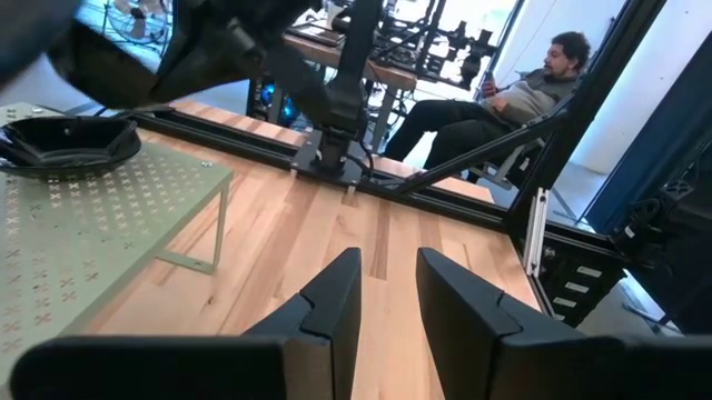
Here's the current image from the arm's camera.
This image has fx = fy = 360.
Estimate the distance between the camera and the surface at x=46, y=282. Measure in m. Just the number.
0.20
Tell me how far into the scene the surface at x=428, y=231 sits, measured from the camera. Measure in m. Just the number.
0.61
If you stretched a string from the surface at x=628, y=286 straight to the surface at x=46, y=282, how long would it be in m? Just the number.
3.00
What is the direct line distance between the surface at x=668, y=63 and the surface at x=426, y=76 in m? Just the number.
2.45
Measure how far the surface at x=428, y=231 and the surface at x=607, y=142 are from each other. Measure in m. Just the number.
3.69
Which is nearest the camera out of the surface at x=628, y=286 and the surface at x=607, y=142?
surface at x=628, y=286
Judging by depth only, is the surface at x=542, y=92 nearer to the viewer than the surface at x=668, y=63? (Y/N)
Y
